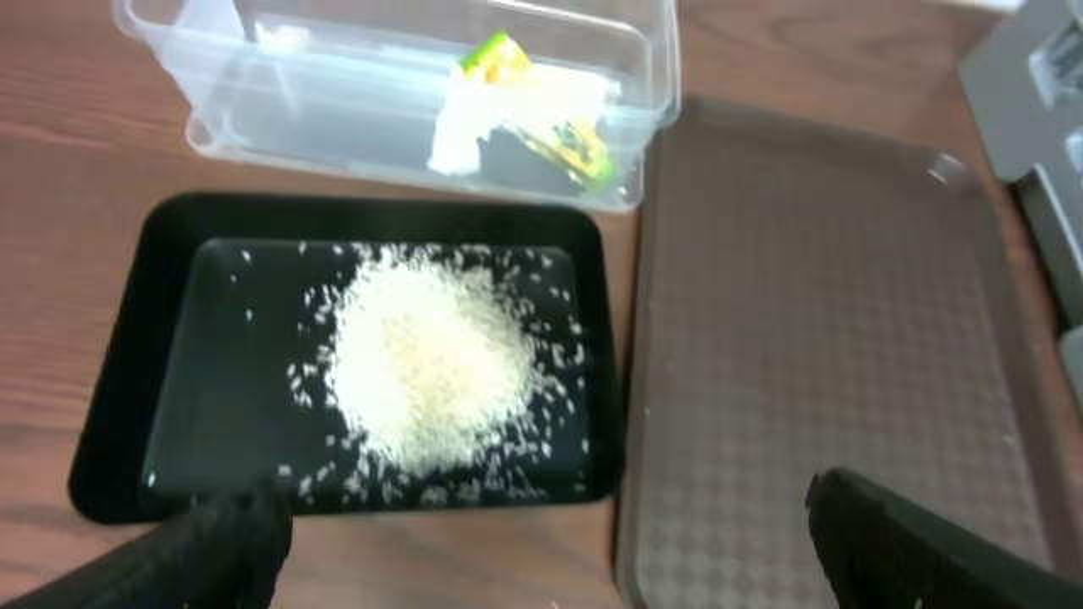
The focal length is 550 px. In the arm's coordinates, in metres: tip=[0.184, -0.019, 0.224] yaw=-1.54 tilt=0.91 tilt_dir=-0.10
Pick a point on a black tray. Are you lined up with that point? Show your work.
Black tray: at (197, 423)
Where the gripper would land if it went straight down: (472, 544)
Gap right in the picture ≈ -0.158 m
Gap up in the picture ≈ 0.060 m
Picture right, in the arm's axes = (cos(yaw), sin(yaw)) = (cos(-1.54), sin(-1.54)) = (0.031, -1.000)
Picture up, in the arm's axes = (-sin(yaw), cos(yaw)) = (1.000, 0.031)
Move = gap right × picture right + gap up × picture up = -0.158 × (0.031, -1.000) + 0.060 × (1.000, 0.031) = (0.055, 0.160) m
New position = tip + move = (0.184, -0.019) + (0.055, 0.160) = (0.239, 0.141) m
Length of the move = √(0.055² + 0.160²) = 0.169 m
Lined up (within 0.02 m)? 0.169 ≥ 0.02, so no
